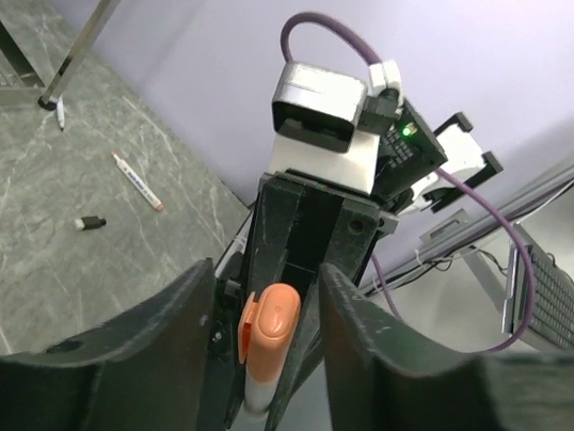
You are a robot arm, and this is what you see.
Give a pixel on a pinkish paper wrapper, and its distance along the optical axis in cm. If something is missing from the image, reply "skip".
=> skip
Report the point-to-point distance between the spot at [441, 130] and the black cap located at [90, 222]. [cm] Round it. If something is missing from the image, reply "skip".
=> 45 centimetres
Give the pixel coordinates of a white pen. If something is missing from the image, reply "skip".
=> [138, 181]
